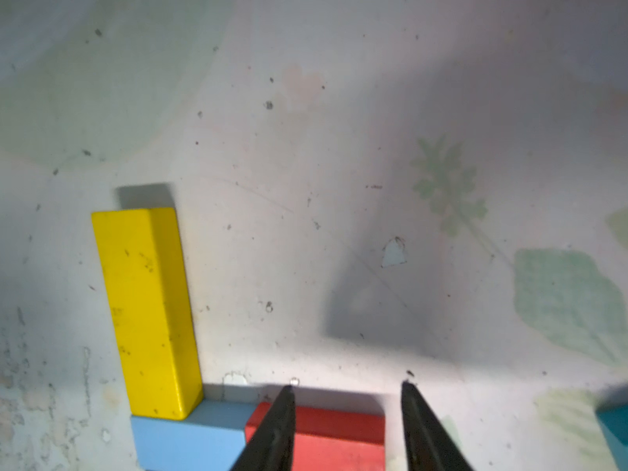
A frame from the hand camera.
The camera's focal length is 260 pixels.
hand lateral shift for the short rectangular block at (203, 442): left by 6cm
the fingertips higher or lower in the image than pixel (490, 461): higher
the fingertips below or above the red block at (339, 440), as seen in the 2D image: above
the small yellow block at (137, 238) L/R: left
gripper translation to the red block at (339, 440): left by 0cm, then down by 3cm, then back by 0cm
